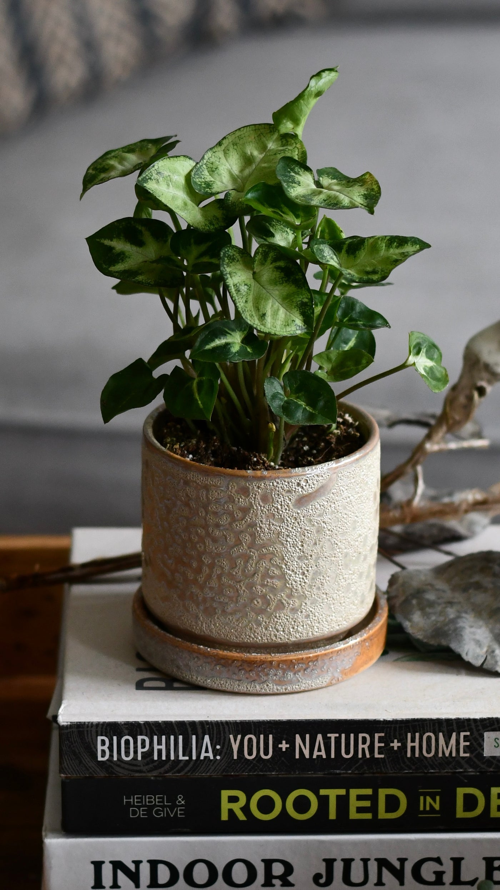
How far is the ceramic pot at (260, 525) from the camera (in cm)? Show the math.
Edges: (342, 403), (342, 634)
Real span ≈ 10.3 cm
Span in the image = 634 − 403 = 231 px
Focal length ≈ 2530 px
Depth = focal length × real span / span in the image = 2530 × 10.3 / 231 = 112.8 cm
